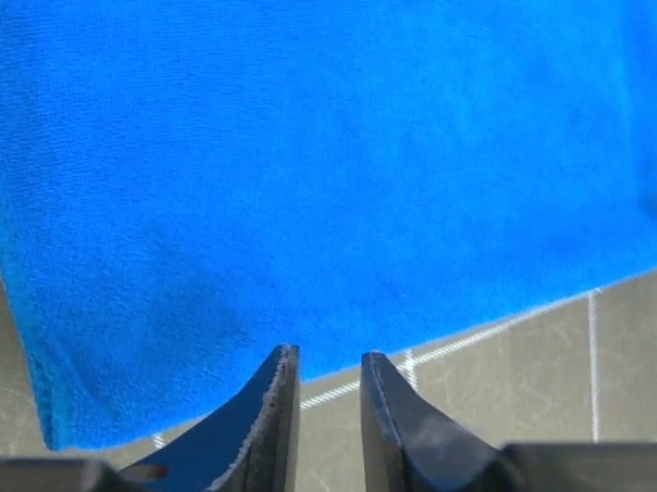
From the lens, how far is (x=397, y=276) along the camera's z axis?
0.712ft

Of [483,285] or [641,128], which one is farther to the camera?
[641,128]

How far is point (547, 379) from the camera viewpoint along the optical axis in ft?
0.924

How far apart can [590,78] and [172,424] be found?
21.3cm

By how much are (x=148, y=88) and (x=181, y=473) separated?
0.132 meters

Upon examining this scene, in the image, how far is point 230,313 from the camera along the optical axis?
0.192 metres

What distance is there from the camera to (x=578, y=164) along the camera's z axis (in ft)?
0.826

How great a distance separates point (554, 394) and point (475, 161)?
0.438ft

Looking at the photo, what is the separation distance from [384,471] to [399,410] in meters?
0.024

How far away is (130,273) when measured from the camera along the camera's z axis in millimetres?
178

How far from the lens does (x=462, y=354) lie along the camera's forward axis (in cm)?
25.5

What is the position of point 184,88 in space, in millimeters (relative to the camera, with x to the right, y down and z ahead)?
(-43, -47, 180)

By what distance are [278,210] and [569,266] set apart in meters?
0.145

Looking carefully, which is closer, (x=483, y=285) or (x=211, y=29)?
(x=211, y=29)

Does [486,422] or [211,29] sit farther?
[486,422]

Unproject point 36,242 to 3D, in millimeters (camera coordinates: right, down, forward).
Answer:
(-82, -1, 165)

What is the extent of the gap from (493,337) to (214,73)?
0.538 feet

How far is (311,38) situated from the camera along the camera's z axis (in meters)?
0.196

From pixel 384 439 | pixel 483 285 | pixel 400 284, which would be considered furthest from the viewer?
pixel 483 285

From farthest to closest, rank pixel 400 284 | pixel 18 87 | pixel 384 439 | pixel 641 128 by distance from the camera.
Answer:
pixel 641 128
pixel 400 284
pixel 18 87
pixel 384 439

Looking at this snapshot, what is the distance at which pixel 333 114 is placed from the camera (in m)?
0.201

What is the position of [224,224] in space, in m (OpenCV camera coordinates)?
(-0.033, -0.007, 0.189)

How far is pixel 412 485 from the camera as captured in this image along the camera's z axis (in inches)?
2.44
